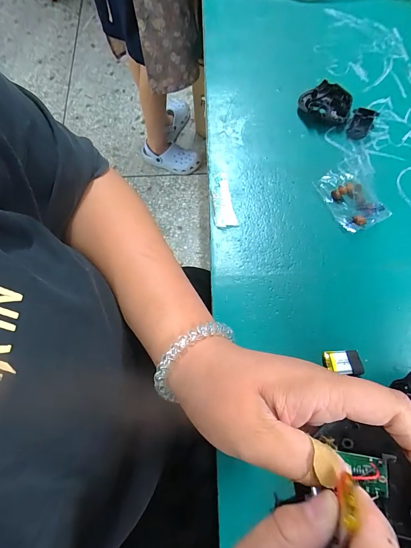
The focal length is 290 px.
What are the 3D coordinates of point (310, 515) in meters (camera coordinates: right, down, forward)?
(0.044, 0.102, 0.115)

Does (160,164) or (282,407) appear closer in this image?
(282,407)

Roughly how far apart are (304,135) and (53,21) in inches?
78.56

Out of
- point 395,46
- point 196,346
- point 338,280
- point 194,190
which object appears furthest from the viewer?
point 194,190

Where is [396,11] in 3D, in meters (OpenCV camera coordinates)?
(0.280, -0.381, 0.440)

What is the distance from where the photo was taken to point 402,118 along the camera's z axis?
14.16 inches

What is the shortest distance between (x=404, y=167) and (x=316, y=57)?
194 millimetres

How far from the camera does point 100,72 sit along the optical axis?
1.531 metres

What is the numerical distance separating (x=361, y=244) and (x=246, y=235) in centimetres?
11.9

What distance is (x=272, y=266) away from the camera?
296mm

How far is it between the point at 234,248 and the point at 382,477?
0.723 ft

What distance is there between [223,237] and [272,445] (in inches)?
8.58

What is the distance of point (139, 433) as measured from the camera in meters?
0.234

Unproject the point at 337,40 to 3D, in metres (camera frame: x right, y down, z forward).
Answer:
(0.185, -0.324, 0.421)

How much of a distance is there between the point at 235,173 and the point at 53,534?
1.118 ft

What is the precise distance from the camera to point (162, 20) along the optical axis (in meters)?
0.745

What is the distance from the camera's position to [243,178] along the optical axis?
0.338m

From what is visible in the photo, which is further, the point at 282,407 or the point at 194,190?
the point at 194,190

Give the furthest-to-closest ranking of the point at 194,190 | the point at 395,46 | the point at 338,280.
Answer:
the point at 194,190 → the point at 395,46 → the point at 338,280

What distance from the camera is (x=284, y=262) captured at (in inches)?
11.72

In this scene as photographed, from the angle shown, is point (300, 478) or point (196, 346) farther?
point (196, 346)

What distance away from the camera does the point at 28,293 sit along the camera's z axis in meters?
0.150

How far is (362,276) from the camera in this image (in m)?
0.286
